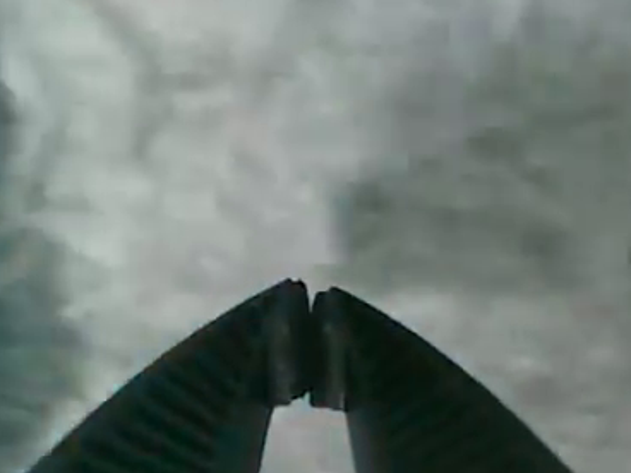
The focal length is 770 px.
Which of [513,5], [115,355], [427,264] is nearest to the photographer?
[513,5]

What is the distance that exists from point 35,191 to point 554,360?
0.298ft

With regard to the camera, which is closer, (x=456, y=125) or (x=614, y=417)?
(x=456, y=125)

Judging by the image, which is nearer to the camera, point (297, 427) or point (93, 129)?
point (93, 129)

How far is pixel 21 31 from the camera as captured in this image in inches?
4.41

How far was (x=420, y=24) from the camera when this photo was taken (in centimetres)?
10.3

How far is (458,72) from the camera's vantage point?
106mm

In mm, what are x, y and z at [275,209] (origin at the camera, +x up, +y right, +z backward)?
(4, -6, -123)

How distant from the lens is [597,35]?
100 mm

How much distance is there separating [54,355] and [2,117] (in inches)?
1.92

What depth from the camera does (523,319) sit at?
0.129 meters

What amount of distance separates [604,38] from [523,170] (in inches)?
0.89

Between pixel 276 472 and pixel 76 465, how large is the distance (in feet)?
0.239

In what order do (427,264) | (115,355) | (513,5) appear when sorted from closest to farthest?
(513,5)
(427,264)
(115,355)

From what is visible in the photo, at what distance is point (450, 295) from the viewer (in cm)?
12.8

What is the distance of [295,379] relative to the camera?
119mm

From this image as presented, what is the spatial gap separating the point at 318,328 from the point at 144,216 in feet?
0.109

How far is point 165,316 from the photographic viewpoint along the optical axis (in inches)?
5.48

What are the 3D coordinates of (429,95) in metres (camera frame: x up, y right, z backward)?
(0.020, 0.016, -0.108)

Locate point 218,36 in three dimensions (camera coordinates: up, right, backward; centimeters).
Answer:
(2.8, -1.4, -10.8)

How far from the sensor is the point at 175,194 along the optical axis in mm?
124

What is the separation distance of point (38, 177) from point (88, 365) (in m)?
0.040
